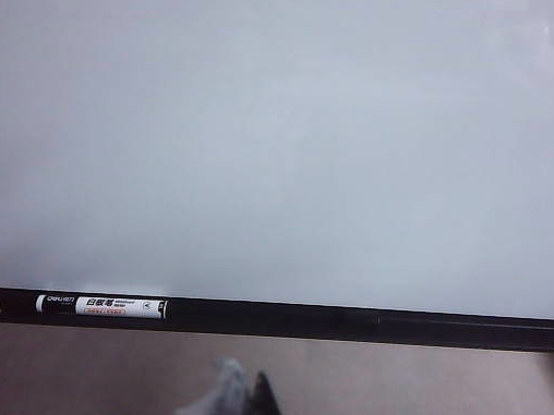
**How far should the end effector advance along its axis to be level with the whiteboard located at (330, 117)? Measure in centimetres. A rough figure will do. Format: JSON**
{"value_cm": 30}

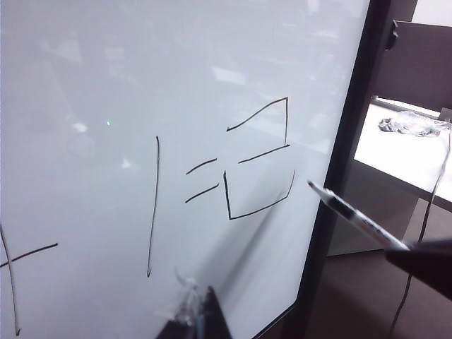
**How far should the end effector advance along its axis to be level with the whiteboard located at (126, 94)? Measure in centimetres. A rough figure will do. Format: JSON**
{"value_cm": 13}

